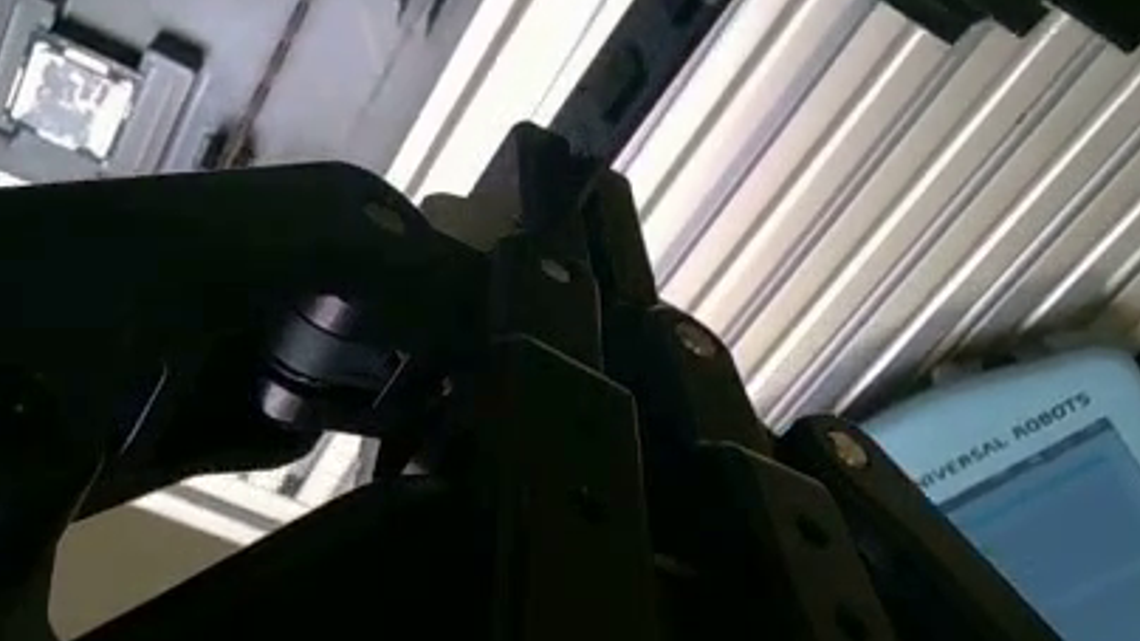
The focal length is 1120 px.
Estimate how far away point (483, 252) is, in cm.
12.1
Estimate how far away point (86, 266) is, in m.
0.085
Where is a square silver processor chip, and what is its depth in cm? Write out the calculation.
Position in the image: (71, 94)
Edge pixels: (20, 72), (123, 123)
Apparent span = sqrt((123 - 20)**2 + (123 - 72)**2) = 115 px
Real span ~ 3.6 cm
Depth = focal length * real span / apparent span = 1120 * 3.6 / 115 = 35.1 cm
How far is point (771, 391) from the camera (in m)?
0.452
